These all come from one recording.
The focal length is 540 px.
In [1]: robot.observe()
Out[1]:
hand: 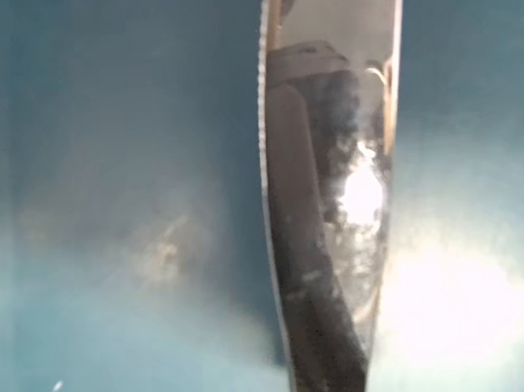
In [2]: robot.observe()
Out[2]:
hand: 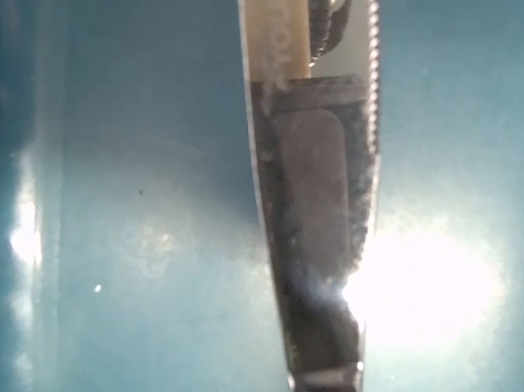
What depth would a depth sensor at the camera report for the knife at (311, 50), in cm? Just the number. 6.4
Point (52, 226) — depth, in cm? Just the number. 12.1
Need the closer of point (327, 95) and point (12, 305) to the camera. point (327, 95)
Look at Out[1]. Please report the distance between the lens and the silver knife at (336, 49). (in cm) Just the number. 6.2
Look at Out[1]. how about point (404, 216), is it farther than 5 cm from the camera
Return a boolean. true
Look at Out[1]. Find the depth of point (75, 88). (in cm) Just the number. 8.9
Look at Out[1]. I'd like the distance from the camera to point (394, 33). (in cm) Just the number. 6.1
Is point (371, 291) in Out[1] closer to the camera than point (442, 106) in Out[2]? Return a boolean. true
